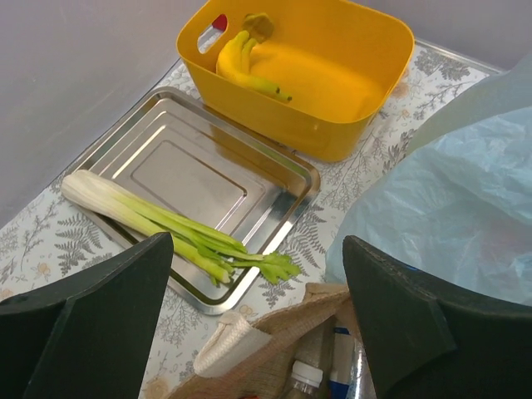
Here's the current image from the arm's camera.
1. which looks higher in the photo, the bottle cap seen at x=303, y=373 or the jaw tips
the jaw tips
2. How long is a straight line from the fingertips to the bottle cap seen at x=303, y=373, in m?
about 0.262m
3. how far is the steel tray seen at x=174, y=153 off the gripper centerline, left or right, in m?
left by 0.138m
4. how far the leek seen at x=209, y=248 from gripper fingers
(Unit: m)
about 0.298m
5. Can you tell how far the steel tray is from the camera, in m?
about 0.530m
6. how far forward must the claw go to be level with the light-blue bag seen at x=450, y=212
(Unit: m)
about 0.057m
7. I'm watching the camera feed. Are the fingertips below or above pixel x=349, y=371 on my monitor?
above
